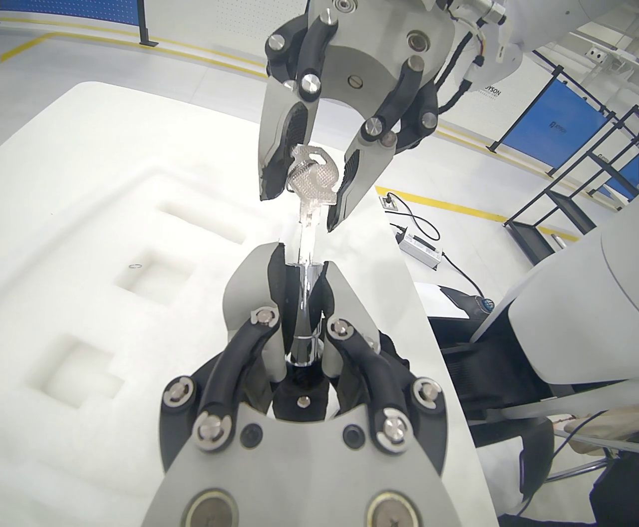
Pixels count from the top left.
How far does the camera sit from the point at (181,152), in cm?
Close to 37.1 centimeters.
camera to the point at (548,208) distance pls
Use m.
2.518 meters.
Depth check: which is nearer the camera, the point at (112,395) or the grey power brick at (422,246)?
The point at (112,395), it seems.
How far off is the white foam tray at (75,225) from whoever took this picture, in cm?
21.0 centimeters from the camera.
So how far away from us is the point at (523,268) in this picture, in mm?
Roughly 1749 millimeters from the viewpoint.
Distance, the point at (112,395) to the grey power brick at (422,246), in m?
roughly 1.492 meters
